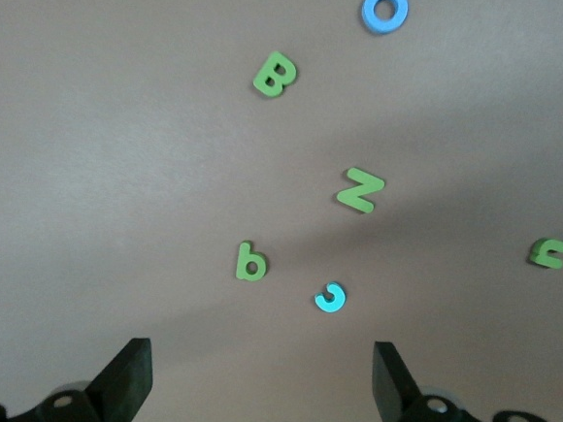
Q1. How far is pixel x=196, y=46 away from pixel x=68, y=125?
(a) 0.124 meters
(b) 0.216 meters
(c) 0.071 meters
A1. (a)

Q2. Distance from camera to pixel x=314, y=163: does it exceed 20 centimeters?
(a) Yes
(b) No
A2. (a)

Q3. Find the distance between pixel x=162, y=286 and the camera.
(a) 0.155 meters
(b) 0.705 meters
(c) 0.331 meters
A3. (c)

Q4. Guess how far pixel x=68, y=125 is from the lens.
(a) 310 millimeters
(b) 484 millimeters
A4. (a)

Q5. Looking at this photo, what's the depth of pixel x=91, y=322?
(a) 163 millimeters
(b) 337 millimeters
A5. (b)

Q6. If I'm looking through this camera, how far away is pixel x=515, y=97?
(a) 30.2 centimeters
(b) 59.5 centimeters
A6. (a)

